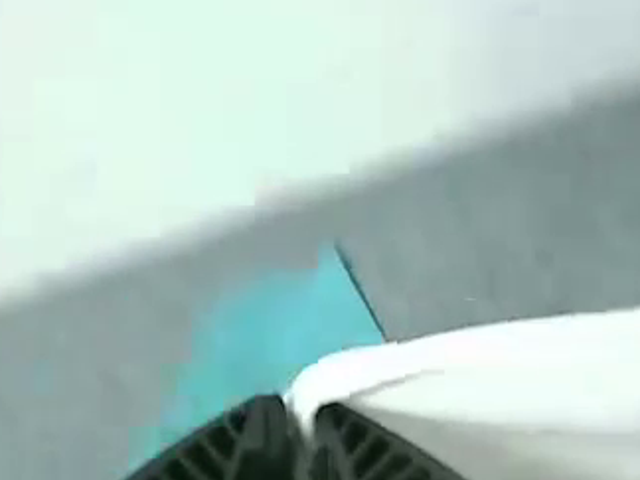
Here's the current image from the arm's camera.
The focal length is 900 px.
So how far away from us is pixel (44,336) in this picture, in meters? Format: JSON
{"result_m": 0.522}
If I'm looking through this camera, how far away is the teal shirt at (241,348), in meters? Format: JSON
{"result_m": 0.467}
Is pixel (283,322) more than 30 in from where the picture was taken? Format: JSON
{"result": false}
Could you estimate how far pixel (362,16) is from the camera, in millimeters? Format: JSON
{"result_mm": 498}
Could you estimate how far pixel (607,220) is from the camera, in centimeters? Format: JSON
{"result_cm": 44.4}
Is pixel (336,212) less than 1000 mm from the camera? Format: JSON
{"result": true}
